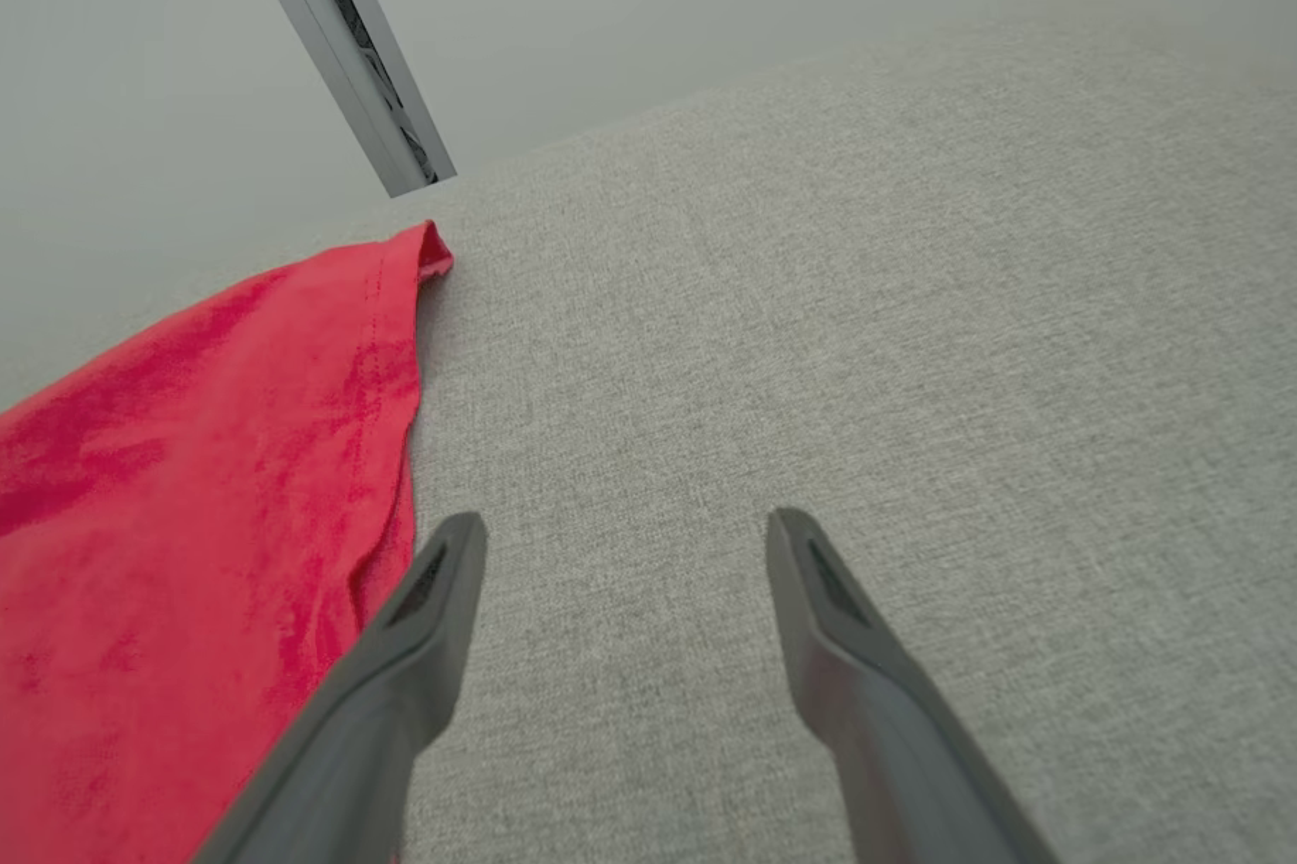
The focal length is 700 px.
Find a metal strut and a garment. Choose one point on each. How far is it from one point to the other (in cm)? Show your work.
Metal strut: pixel (348, 47), depth ≈ 54.2 cm
Garment: pixel (136, 542), depth ≈ 18.2 cm
Difference in the image plane ≈ 36.3 cm
Depth difference = 54.2 - 18.2 = 36.0 cm
Straight-line distance = √(difference in the image plane² + depth difference²) = √(36.3² + 36.0²) = 51.1 cm
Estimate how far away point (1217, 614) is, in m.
0.118
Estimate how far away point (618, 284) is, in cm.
22.6
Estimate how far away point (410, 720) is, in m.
0.078
